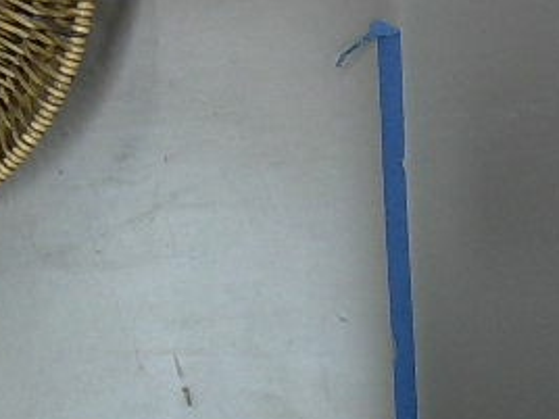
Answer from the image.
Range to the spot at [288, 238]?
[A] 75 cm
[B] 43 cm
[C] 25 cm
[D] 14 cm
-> B
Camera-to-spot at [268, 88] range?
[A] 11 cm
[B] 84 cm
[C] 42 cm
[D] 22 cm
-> C
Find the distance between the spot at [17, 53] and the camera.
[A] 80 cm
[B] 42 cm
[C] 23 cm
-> B
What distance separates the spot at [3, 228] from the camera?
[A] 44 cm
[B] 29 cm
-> A
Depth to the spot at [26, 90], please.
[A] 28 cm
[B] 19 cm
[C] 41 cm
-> C
